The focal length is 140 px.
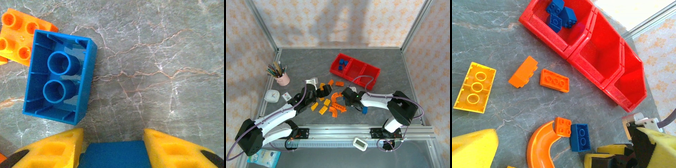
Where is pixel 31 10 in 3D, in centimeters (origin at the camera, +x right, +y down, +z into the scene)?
(-5.8, -5.2, 9.9)

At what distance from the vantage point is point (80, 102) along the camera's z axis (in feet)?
0.25

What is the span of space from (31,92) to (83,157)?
4.9cm

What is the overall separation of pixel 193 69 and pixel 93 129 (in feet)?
0.26

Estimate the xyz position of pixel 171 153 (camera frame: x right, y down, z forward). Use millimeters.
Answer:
(26, 31, 60)

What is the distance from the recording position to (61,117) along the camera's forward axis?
8.1 cm

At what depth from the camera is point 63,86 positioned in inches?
3.03

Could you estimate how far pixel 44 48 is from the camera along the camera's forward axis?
0.274ft

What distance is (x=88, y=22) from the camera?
0.313 feet

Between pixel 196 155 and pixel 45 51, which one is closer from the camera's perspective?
pixel 196 155

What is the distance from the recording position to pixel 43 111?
0.09m

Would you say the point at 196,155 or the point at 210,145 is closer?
the point at 196,155

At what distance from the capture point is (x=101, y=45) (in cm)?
9.5

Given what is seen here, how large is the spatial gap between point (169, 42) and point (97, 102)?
2.50 inches

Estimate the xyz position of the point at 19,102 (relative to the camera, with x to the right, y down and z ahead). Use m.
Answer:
(-0.068, 0.013, 0.103)

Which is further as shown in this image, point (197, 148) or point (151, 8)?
point (151, 8)

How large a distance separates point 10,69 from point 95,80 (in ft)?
0.21

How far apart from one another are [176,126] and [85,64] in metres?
0.07

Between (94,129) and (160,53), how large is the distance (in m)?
0.07

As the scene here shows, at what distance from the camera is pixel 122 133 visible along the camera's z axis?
97mm

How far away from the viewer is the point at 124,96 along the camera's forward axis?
9.5cm
